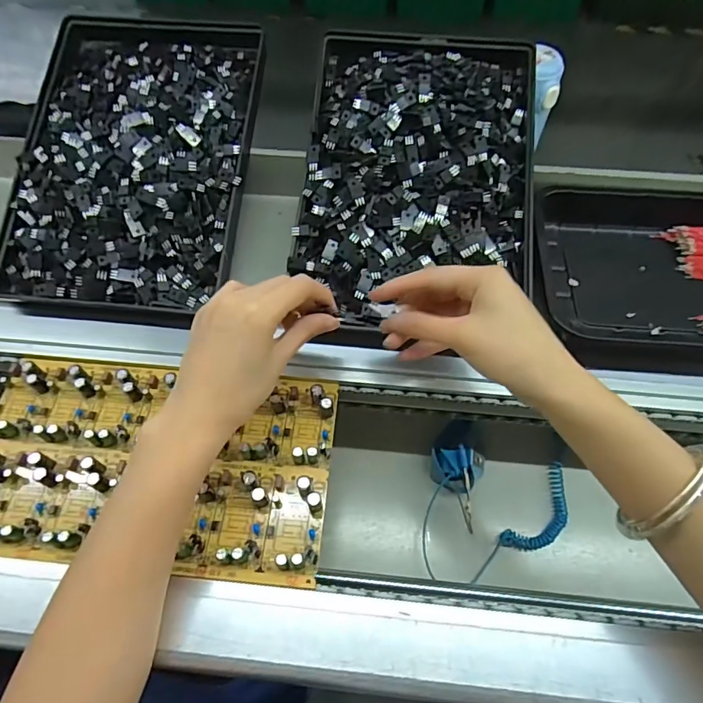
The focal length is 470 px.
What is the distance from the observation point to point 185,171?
39.8cm

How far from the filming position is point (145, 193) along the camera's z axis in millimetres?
388

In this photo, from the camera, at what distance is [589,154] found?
2.10 metres

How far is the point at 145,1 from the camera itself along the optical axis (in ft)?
7.19

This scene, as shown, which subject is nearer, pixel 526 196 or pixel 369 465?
pixel 526 196

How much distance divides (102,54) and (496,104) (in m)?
0.38

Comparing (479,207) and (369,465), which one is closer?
(479,207)

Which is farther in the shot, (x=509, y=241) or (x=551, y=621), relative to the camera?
(x=509, y=241)

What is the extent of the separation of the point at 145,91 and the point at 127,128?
48 mm

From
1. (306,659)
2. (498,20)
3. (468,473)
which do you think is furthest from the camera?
(498,20)

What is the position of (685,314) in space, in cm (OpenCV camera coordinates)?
(28.2, -3.1, 39.8)

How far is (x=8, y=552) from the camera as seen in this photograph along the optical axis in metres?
0.32

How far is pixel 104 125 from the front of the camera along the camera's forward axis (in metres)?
0.41

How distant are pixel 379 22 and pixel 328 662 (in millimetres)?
2558

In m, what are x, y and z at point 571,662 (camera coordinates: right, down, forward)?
(0.129, 0.183, 0.276)

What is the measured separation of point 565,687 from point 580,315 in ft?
0.88

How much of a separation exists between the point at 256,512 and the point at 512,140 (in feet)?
1.24

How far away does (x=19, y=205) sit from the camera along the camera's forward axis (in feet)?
1.31

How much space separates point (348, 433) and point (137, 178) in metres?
0.31

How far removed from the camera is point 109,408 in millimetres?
371

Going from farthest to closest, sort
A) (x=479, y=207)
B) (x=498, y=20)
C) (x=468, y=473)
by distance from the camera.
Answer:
(x=498, y=20) > (x=468, y=473) > (x=479, y=207)

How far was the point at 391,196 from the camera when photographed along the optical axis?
15.26 inches

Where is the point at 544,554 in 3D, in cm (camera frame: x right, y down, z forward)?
(17.0, 17.8, 41.3)
